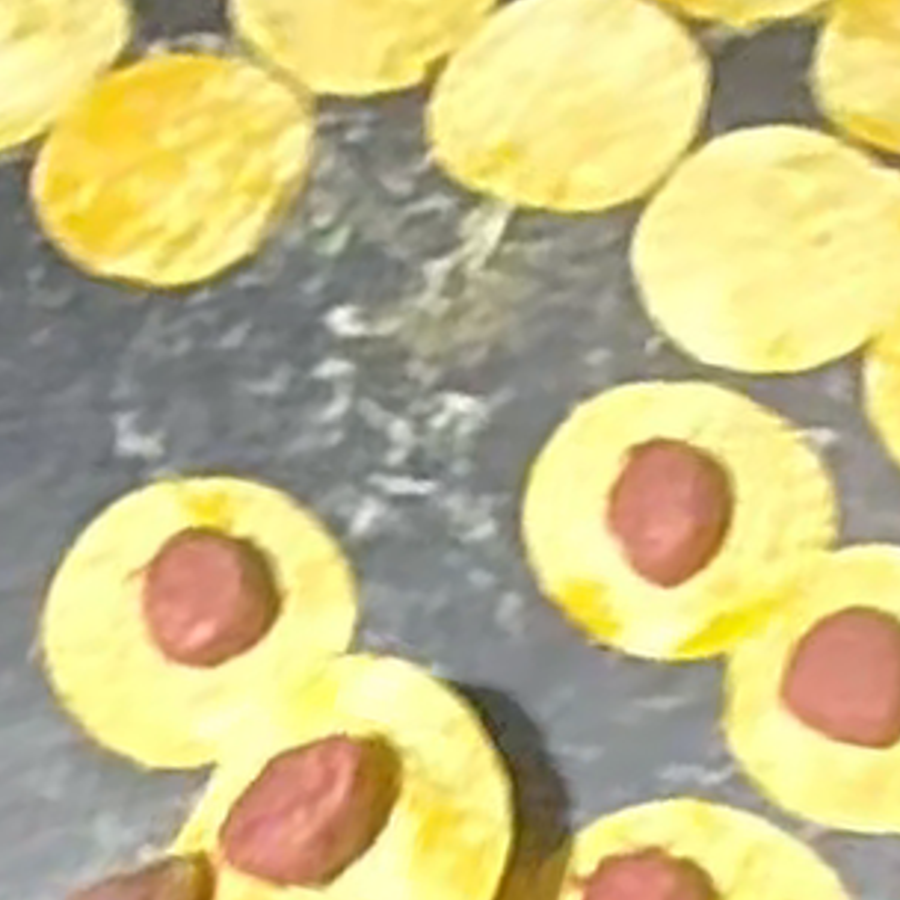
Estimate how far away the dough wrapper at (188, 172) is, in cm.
68.4
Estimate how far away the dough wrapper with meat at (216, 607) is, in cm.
61.1
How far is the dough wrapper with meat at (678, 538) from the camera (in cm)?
61.6
